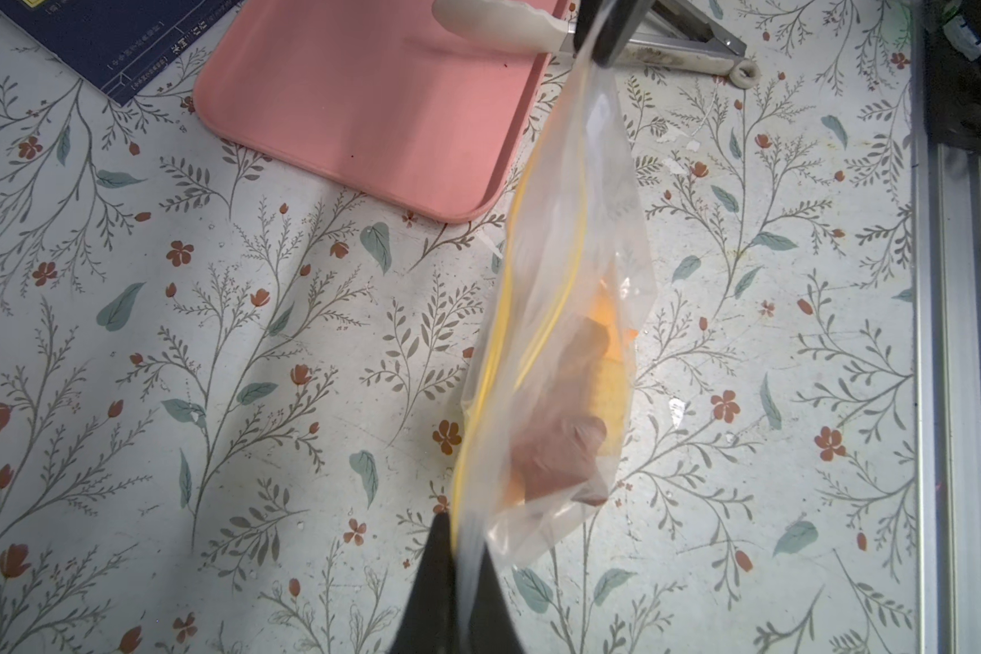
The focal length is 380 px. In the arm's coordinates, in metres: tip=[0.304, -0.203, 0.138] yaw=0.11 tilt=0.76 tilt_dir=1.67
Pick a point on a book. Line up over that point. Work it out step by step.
Book: pixel (116, 27)
Where the gripper would land: (452, 477)
Error right in the picture ~ -0.238 m
Error up in the picture ~ 0.283 m
Picture right, in the arm's axes = (cos(yaw), sin(yaw)) = (cos(0.11), sin(0.11)) = (0.994, 0.110)
Picture up, in the arm's axes = (-sin(yaw), cos(yaw)) = (-0.110, 0.994)
Move = error right * picture right + error up * picture up = -0.238 * (0.994, 0.110) + 0.283 * (-0.110, 0.994) = (-0.268, 0.255) m
Target = tip + move = (0.304, -0.203) + (-0.268, 0.255) = (0.036, 0.052) m
Distance to move = sqrt((-0.268)**2 + 0.255**2) = 0.370 m
Lined up before moving (within 0.02 m)? 0.370 >= 0.02, so no
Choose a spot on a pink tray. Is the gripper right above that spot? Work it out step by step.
Pink tray: pixel (337, 82)
Where the gripper would land: (452, 477)
Error right in the picture ~ -0.081 m
Error up in the picture ~ 0.250 m
Picture right, in the arm's axes = (cos(yaw), sin(yaw)) = (cos(0.11), sin(0.11)) = (0.994, 0.110)
Picture up, in the arm's axes = (-sin(yaw), cos(yaw)) = (-0.110, 0.994)
Move = error right * picture right + error up * picture up = -0.081 * (0.994, 0.110) + 0.250 * (-0.110, 0.994) = (-0.108, 0.240) m
Target = tip + move = (0.304, -0.203) + (-0.108, 0.240) = (0.196, 0.037) m
Distance to move = sqrt((-0.108)**2 + 0.240**2) = 0.263 m
Lined up (within 0.02 m)? 0.263 >= 0.02, so no
